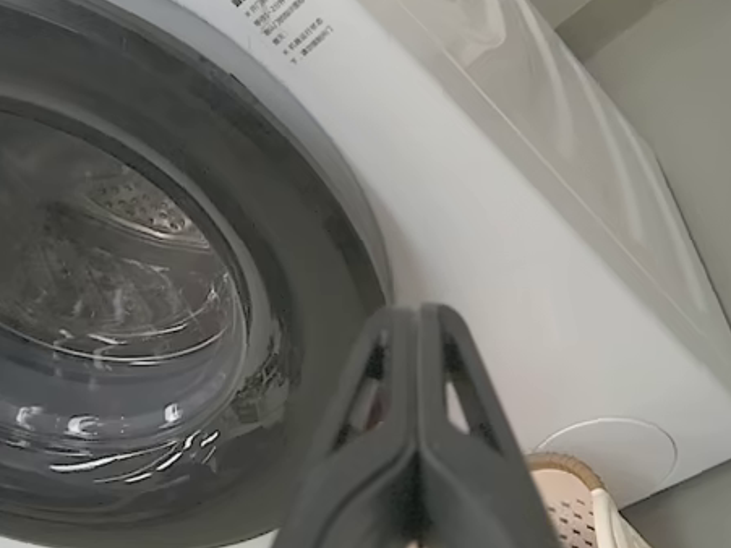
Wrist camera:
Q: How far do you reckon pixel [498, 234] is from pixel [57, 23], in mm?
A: 272
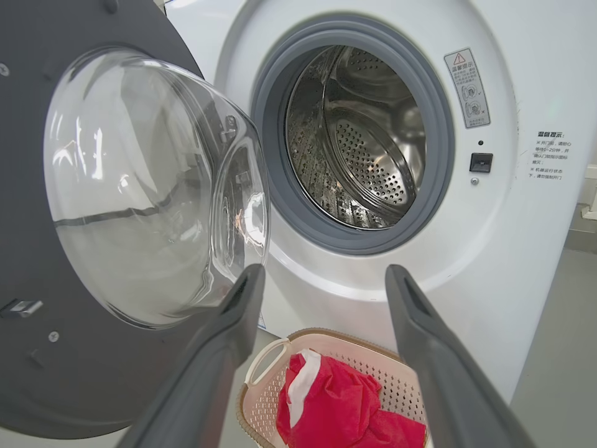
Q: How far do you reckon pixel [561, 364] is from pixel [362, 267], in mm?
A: 527
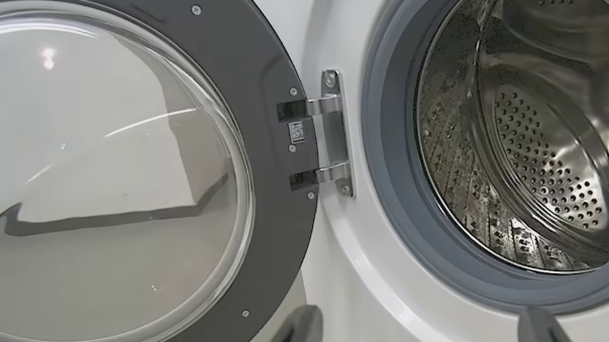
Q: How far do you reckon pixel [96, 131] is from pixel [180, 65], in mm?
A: 93
